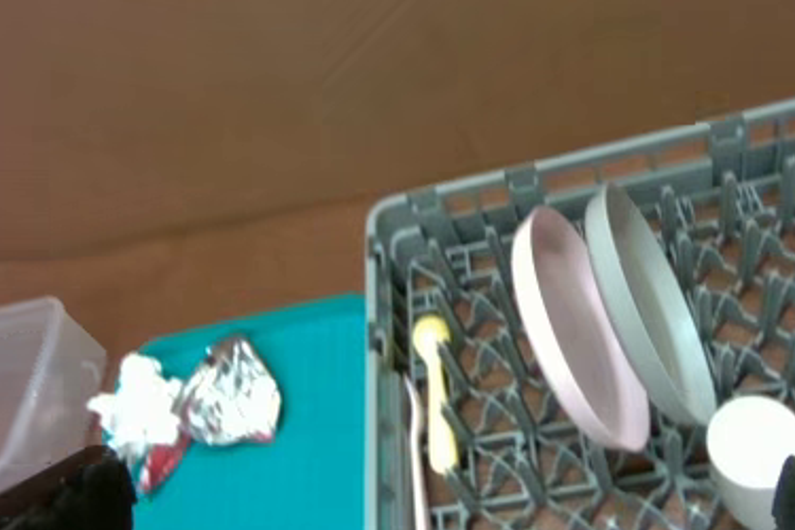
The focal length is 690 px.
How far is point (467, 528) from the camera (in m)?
0.538
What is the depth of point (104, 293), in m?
0.848
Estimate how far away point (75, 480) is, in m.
0.082
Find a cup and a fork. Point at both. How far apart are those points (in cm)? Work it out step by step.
Cup: pixel (753, 454), depth ≈ 40.9 cm
Fork: pixel (420, 503), depth ≈ 52.5 cm
Gap across the image ≈ 21.7 cm
Depth gap = 52.5 - 40.9 = 11.6 cm
Distance = √(gap across the image² + depth gap²) = √(21.7² + 11.6²) = 24.6 cm
